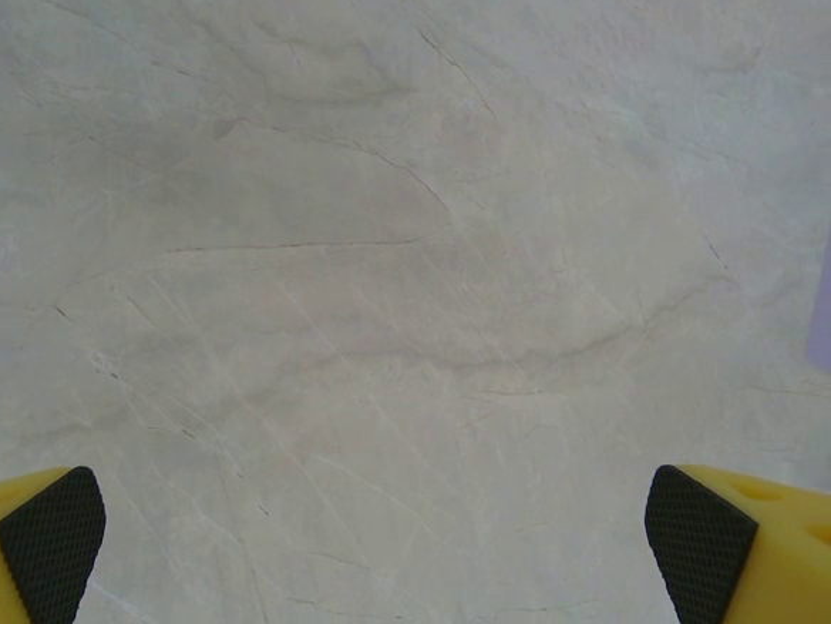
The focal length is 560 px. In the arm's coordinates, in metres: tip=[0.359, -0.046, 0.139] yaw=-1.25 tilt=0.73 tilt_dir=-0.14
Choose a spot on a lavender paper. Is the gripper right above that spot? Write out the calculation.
Lavender paper: at (820, 331)
Spot straight below the gripper: (247, 437)
Gap right in the image ≈ 0.326 m
Gap up in the image ≈ 0.048 m
Image right, in the arm's axes = (cos(yaw), sin(yaw)) = (cos(-1.25), sin(-1.25)) = (0.315, -0.949)
Image up, in the arm's axes = (-sin(yaw), cos(yaw)) = (0.949, 0.315)
Move = gap right · image right + gap up · image up = 0.326 · (0.315, -0.949) + 0.048 · (0.949, 0.315) = (0.148, -0.294) m
New position = tip + move = (0.359, -0.046) + (0.148, -0.294) = (0.507, -0.340) m
Length of the move = √(0.148² + (-0.294)²) = 0.329 m
Lined up (within 0.02 m)? 0.329 ≥ 0.02, so no
